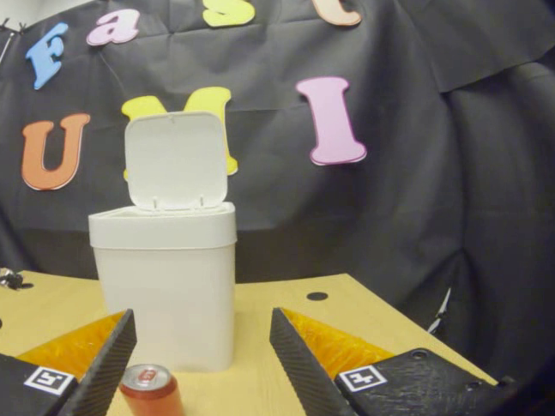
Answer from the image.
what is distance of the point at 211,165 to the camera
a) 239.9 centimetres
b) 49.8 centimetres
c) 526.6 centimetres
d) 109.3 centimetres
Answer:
b) 49.8 centimetres
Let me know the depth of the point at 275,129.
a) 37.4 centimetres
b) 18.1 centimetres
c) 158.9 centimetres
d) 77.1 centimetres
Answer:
d) 77.1 centimetres
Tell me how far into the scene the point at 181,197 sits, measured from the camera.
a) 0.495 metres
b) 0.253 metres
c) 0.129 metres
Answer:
a) 0.495 metres
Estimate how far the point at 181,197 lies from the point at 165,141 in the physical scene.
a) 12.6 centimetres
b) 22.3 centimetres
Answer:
a) 12.6 centimetres
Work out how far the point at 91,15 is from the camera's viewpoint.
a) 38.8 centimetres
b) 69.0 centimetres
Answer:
b) 69.0 centimetres
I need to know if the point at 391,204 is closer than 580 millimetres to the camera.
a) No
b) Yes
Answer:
a) No
